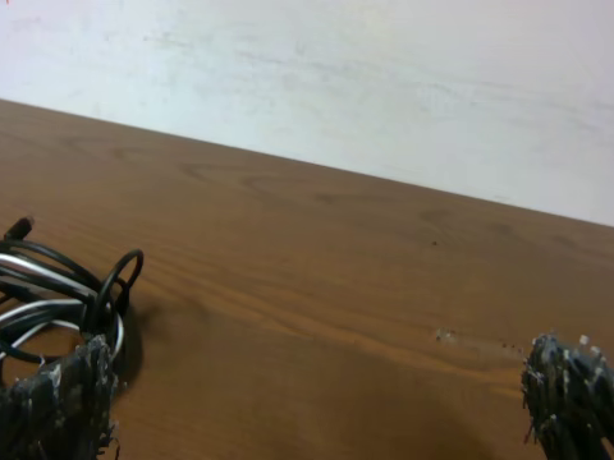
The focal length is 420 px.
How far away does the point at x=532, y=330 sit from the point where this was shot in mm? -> I'd estimate 363mm.
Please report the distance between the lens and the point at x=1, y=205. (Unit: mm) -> 437mm or so.
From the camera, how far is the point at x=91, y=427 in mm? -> Looks like 85mm.
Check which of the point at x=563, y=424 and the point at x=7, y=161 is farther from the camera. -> I think the point at x=7, y=161.
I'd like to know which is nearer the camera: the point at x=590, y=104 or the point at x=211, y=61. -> The point at x=590, y=104 is closer.
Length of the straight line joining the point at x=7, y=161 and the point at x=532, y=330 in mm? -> The distance is about 626mm.
